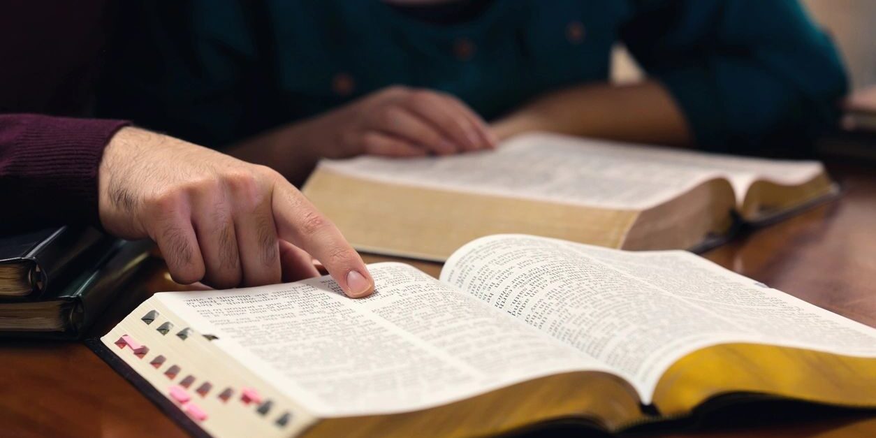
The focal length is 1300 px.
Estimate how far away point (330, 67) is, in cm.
94.6
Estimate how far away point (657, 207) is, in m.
0.671
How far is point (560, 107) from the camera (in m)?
0.989
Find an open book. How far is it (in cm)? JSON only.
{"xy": [558, 195], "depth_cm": 71.2}
